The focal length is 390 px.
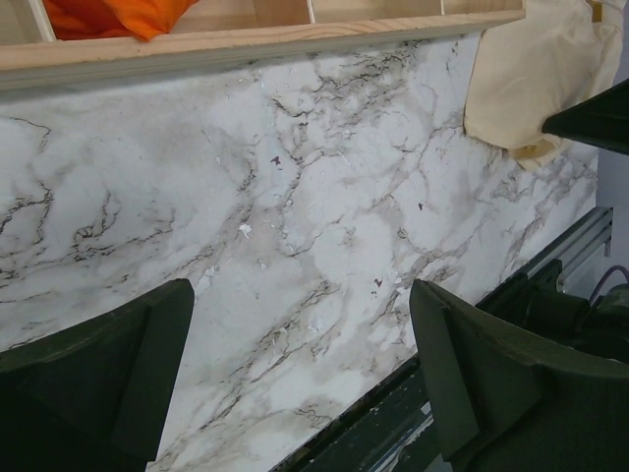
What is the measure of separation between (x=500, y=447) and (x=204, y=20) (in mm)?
217

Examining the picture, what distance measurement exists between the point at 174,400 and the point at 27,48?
0.603 ft

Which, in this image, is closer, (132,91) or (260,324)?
(132,91)

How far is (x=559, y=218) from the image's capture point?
1.784 feet

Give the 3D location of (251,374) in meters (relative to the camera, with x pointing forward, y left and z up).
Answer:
(0.252, 0.044, -0.087)

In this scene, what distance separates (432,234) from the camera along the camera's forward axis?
0.356 m

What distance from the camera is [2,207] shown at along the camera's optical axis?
16.0cm

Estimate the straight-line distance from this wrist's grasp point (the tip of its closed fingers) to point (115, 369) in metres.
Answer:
0.072

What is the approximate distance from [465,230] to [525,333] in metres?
0.315

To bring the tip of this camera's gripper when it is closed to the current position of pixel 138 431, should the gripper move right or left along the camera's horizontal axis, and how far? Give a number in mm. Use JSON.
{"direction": "left", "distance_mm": 42}

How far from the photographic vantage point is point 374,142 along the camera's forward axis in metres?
0.290

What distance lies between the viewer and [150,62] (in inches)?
6.21

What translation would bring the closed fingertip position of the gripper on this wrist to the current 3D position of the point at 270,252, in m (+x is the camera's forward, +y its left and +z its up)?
(0.098, 0.023, 0.012)

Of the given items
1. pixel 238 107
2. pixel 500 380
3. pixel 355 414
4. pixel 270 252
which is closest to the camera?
pixel 500 380

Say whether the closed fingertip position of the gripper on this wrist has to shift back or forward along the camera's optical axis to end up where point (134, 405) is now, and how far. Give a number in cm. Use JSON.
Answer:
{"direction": "back", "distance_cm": 4.7}

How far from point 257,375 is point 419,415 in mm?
216

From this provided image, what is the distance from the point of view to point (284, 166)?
0.801 ft

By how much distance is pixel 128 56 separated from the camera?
13.8 cm

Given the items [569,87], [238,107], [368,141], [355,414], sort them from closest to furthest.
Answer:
[238,107]
[368,141]
[355,414]
[569,87]

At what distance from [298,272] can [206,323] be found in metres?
0.069

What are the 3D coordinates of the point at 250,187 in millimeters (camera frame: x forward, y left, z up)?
(231, 41, 32)

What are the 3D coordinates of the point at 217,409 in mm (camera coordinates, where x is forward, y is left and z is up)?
(241, 63, -106)

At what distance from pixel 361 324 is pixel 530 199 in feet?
0.998

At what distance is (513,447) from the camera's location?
7.5 centimetres

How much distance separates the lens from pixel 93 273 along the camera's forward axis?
185 mm

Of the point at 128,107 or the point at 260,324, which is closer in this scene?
the point at 128,107

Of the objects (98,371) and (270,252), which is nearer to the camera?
(98,371)
